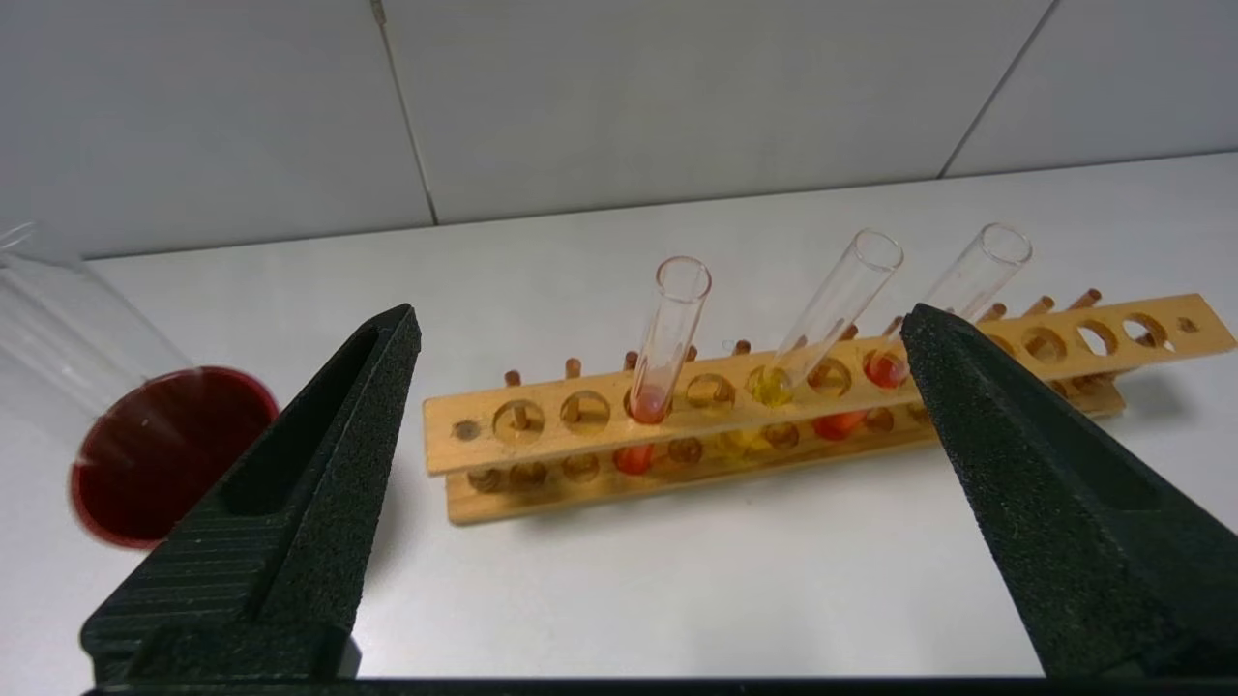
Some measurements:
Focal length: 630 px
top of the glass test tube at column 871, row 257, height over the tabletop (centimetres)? about 18.8 centimeters
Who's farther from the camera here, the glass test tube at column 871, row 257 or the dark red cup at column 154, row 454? the dark red cup
